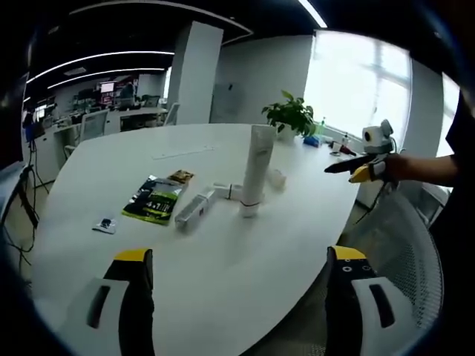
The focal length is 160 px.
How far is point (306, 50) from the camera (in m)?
1.872
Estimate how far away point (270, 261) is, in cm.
23.3
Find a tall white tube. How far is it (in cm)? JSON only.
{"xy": [263, 135], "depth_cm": 25.0}
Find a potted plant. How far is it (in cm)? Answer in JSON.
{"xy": [292, 118], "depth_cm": 96.6}
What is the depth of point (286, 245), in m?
0.266
